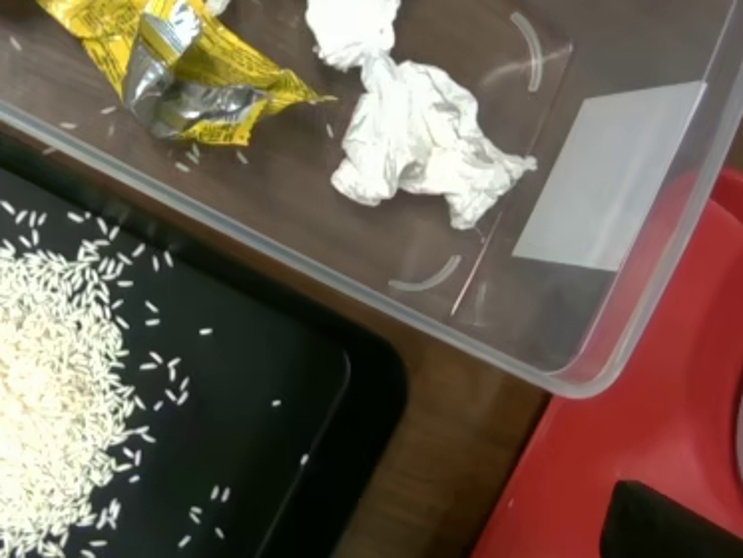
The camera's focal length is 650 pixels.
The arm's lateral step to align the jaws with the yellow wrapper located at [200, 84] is 36 mm to the left.
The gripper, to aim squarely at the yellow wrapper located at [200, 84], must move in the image up.
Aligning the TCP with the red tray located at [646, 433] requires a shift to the right.
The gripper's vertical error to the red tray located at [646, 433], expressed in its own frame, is 156 mm down.
